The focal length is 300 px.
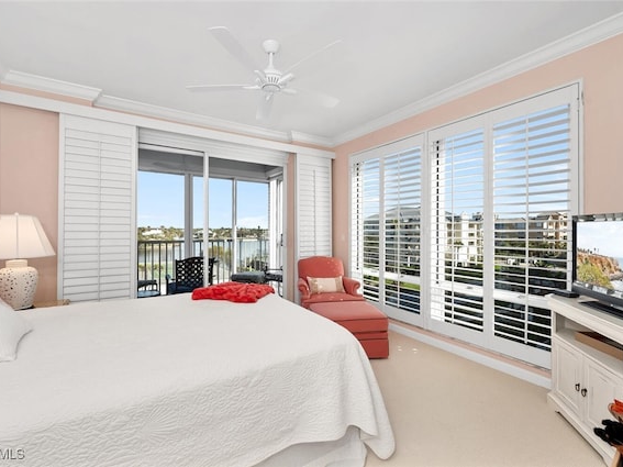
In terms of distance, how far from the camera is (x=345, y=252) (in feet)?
15.2

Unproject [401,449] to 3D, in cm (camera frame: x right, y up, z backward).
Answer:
(52, -125, -178)

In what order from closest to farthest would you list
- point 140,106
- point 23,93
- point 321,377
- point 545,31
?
1. point 321,377
2. point 545,31
3. point 23,93
4. point 140,106

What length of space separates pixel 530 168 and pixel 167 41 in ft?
10.1

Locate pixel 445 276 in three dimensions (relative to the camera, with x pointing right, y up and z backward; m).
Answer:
(1.41, -0.45, -3.28)

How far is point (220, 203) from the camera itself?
4.59 m

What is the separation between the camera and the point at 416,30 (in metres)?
2.21

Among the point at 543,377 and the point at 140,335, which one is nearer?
the point at 140,335

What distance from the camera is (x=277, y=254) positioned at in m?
4.97

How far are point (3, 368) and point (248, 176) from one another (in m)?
4.09

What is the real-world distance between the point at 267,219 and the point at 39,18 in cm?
348

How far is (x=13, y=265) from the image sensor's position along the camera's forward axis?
96.1 inches

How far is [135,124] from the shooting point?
10.7 ft

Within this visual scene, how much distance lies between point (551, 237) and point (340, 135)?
2.99 meters

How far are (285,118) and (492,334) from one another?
10.7 ft

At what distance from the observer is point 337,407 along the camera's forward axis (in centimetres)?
152

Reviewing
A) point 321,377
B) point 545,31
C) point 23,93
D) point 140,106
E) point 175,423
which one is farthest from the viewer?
point 140,106

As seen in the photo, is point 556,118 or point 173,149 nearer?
point 556,118

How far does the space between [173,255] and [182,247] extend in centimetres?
21

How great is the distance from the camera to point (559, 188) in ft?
8.10

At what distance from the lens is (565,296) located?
2.21 metres

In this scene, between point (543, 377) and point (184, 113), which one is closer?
point (543, 377)

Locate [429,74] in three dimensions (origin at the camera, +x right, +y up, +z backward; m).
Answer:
(1.08, 1.47, -2.86)
